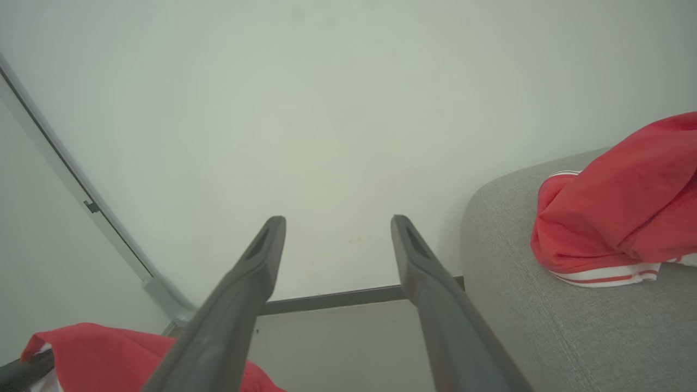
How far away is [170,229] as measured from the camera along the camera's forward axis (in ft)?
2.315

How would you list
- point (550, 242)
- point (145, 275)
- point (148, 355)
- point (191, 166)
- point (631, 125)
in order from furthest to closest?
point (145, 275) > point (191, 166) > point (631, 125) > point (550, 242) > point (148, 355)

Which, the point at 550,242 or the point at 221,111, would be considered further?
the point at 221,111

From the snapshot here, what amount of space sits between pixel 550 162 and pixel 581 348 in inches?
13.02

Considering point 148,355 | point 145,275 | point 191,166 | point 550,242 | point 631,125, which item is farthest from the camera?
point 145,275

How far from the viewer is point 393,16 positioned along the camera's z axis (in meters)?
0.411

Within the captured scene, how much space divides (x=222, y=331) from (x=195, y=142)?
0.620m

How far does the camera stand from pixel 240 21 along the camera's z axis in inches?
17.41

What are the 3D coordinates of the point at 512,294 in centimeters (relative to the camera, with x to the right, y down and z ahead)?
(17.5, 8.7, 28.6)

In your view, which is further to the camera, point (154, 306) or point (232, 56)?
point (154, 306)

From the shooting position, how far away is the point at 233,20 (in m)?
0.442

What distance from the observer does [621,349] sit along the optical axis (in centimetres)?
18.0

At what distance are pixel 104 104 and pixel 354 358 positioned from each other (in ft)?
2.614

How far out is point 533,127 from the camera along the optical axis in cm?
45.8

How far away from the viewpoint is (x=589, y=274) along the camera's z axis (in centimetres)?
22.1

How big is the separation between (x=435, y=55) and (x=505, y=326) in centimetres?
41.0

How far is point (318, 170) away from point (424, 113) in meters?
0.234

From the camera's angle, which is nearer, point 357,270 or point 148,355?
point 148,355

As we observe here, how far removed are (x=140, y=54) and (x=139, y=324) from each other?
2.262 ft

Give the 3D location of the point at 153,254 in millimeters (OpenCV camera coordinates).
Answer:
(-583, 118, 764)

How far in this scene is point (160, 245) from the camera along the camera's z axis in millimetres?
742

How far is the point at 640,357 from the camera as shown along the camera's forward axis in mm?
170

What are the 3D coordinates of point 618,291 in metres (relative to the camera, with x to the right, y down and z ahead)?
(0.219, 0.063, 0.208)
